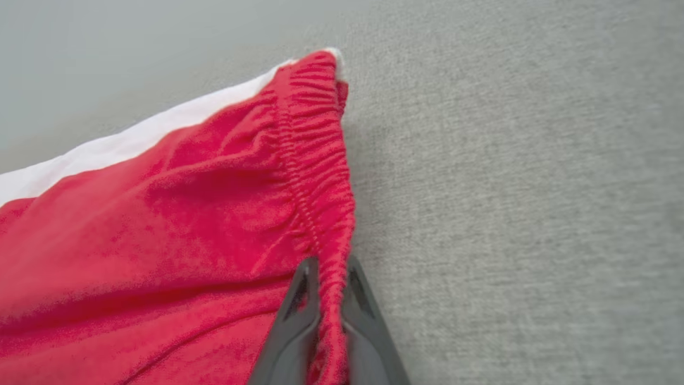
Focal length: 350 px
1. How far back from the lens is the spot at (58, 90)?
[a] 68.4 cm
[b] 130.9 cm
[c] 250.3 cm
[a]
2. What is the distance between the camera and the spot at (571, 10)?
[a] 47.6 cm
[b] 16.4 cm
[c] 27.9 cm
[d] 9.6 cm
[b]
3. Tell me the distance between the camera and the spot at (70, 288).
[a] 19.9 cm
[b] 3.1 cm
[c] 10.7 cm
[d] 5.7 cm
[c]
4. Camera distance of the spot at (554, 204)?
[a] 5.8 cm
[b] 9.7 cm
[b]
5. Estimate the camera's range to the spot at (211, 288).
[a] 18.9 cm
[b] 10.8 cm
[b]
